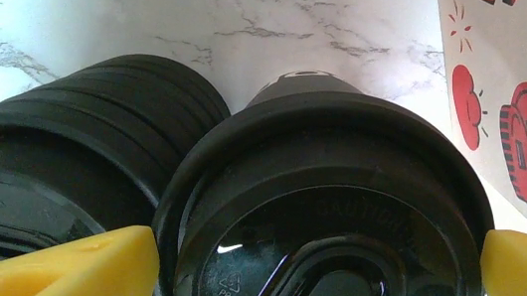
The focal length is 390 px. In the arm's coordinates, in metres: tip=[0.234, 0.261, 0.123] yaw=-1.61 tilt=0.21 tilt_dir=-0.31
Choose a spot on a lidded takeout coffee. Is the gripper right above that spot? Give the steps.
Lidded takeout coffee: pixel (328, 174)
Spot straight below the gripper: (320, 248)
Gap right in the picture ~ 0.001 m
Gap up in the picture ~ 0.023 m
Picture right, in the arm's axes = (cos(yaw), sin(yaw)) = (cos(-1.61), sin(-1.61)) = (-0.039, -0.999)
Picture up, in the arm's axes = (-sin(yaw), cos(yaw)) = (0.999, -0.039)
Move = gap right * picture right + gap up * picture up = 0.001 * (-0.039, -0.999) + 0.023 * (0.999, -0.039) = (0.023, -0.002) m
Goal = tip + move = (0.234, 0.261) + (0.023, -0.002) = (0.257, 0.259) m
Distance to move = sqrt(0.023**2 + (-0.002)**2) = 0.023 m
Lined up (within 0.02 m)? 0.023 >= 0.02, so no
